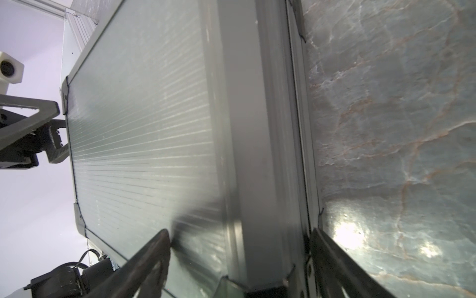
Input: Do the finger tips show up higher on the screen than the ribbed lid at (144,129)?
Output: No
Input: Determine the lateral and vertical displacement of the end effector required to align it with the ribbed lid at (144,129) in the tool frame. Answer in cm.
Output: 6.0 cm left / 5.0 cm up
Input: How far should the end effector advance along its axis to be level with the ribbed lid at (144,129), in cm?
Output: Approximately 3.3 cm
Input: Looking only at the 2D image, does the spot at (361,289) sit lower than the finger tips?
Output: Yes
